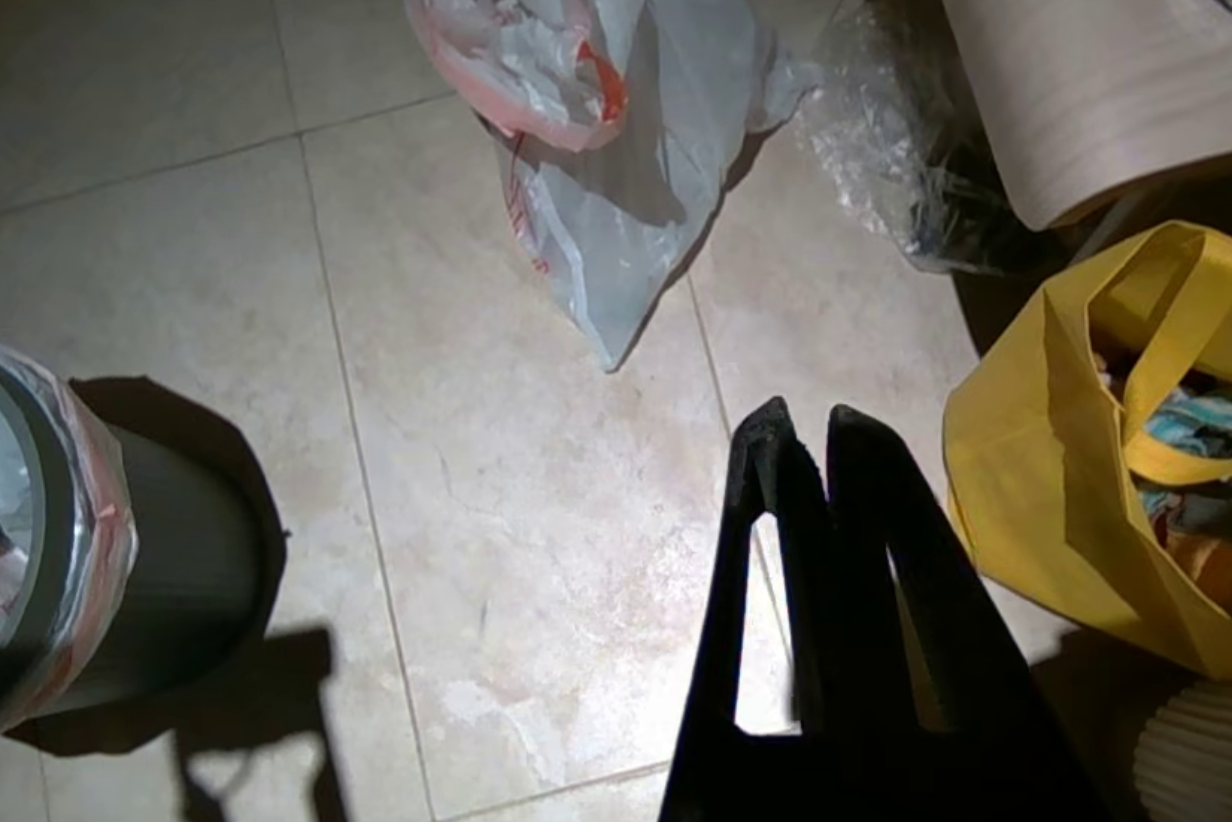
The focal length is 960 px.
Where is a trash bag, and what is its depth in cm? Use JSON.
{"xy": [594, 35], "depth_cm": 54.5}
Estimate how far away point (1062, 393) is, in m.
0.547
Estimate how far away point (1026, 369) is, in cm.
58.1
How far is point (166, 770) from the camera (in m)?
0.775
